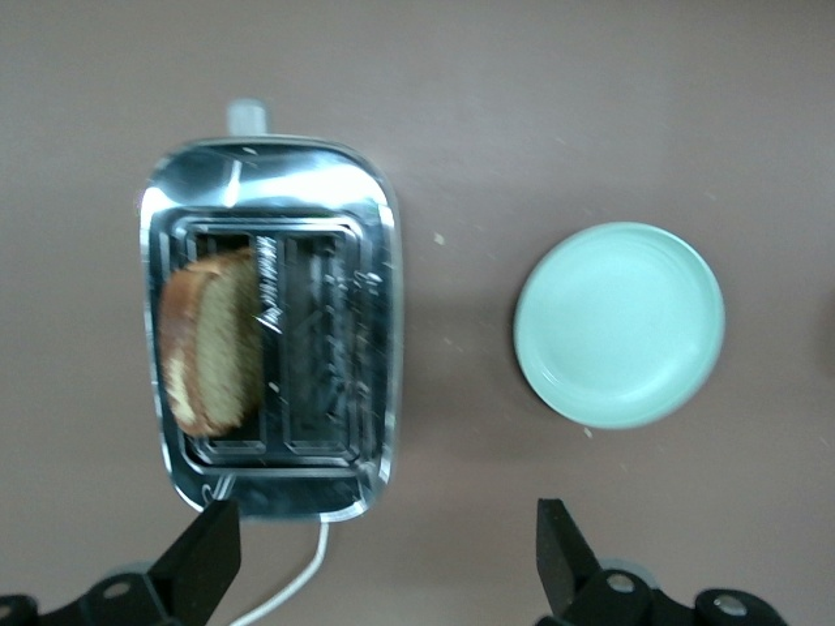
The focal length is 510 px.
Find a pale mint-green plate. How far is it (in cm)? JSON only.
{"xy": [619, 329], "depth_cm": 49.9}
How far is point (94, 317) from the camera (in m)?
0.488
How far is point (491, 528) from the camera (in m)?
0.547
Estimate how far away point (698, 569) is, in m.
0.566
